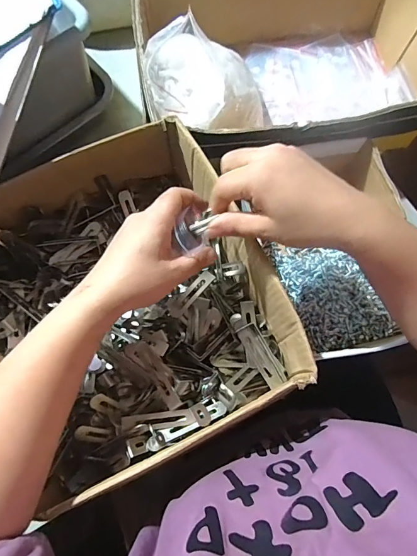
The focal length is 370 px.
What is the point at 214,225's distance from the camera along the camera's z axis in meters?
0.312

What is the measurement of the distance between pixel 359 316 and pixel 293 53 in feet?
1.264

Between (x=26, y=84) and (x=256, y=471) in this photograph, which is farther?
(x=26, y=84)

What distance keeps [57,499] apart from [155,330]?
0.583 ft

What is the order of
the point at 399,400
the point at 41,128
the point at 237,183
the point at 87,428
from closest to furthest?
the point at 237,183 → the point at 87,428 → the point at 41,128 → the point at 399,400

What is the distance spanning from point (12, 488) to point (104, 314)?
134 mm

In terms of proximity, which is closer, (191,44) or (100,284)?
(100,284)

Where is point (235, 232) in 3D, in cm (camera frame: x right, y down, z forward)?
(2.2, -3.7, 30.8)

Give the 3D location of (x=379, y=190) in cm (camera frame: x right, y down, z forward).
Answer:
(20.5, -10.5, 44.9)

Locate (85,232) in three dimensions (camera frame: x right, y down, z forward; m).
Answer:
(-0.148, -0.054, 0.449)

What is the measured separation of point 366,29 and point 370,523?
0.616m

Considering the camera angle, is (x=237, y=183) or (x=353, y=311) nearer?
(x=237, y=183)

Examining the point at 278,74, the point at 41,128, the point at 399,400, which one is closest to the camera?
the point at 41,128

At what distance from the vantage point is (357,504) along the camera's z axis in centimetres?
25.4

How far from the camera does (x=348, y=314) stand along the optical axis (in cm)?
43.6

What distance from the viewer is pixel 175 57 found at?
44.1 cm

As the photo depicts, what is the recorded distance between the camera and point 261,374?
1.266 ft

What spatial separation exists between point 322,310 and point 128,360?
230mm

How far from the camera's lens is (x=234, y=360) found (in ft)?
1.322

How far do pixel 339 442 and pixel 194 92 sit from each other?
0.406 metres

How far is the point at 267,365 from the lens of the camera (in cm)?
38.5

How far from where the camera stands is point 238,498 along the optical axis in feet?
0.917

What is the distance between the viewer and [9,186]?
37.3cm
